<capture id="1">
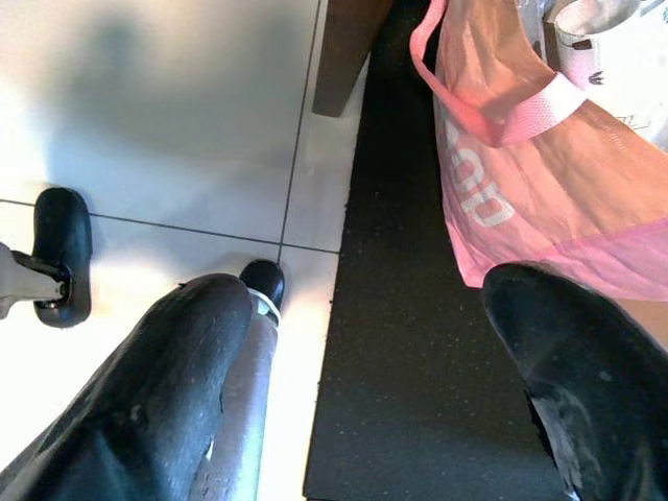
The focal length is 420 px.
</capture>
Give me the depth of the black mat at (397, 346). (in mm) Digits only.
667
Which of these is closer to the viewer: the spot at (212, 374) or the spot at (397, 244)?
spot at (212, 374)
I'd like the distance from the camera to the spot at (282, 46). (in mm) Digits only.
628
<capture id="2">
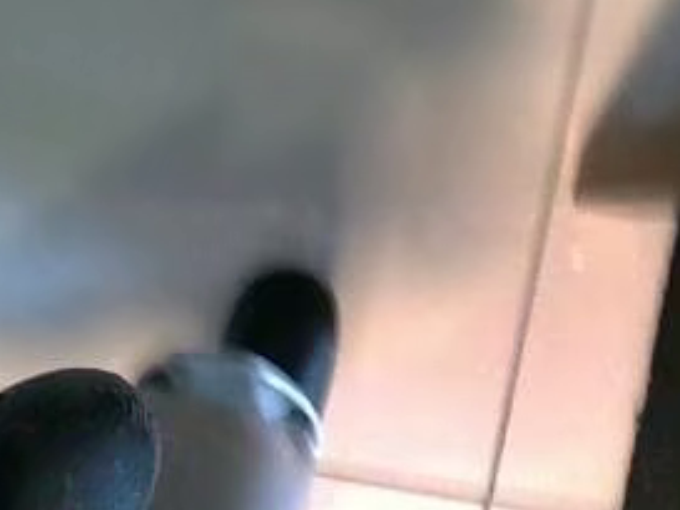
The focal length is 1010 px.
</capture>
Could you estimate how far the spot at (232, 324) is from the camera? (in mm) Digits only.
591
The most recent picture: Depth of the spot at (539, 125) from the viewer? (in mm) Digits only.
604
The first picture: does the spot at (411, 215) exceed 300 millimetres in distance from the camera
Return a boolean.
true
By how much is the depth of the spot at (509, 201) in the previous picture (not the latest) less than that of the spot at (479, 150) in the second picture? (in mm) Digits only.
216
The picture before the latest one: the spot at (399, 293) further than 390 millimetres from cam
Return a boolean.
true
